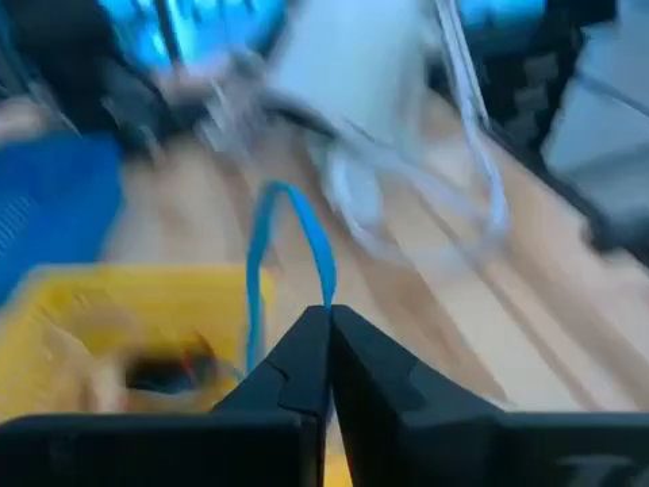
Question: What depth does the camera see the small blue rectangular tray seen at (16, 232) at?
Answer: 36.1 centimeters

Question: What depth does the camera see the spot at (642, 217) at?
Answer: 33.6 centimeters

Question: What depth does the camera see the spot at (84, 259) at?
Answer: 31.8 centimeters

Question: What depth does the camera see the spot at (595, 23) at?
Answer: 55.2 centimeters

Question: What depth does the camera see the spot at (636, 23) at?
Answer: 245.9 centimeters

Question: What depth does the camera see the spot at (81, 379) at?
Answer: 24.9 centimeters

